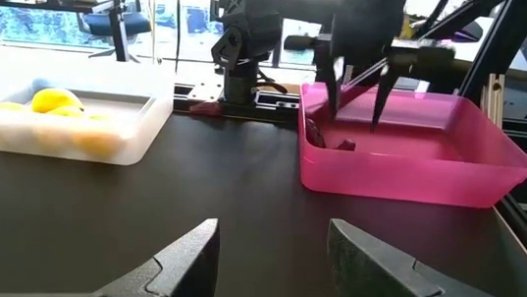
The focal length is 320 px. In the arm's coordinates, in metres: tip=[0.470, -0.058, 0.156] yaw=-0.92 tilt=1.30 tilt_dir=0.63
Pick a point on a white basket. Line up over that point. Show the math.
White basket: at (47, 122)
Going straight down, the gripper lands: below the image
Error right in the image ≈ -0.243 m
Error up in the image ≈ 0.265 m
Image right, in the arm's axes = (cos(yaw), sin(yaw)) = (cos(-0.92), sin(-0.92)) = (0.606, -0.796)
Image up, in the arm's axes = (-sin(yaw), cos(yaw)) = (0.796, 0.606)
Move = error right × image right + error up × image up = -0.243 × (0.606, -0.796) + 0.265 × (0.796, 0.606) = (0.064, 0.354) m
Target = tip + move = (0.470, -0.058) + (0.064, 0.354) = (0.534, 0.296) m
Distance to move = √(0.064² + 0.354²) = 0.360 m
Lined up to begin with (within 0.02 m)? 0.360 ≥ 0.02, so no
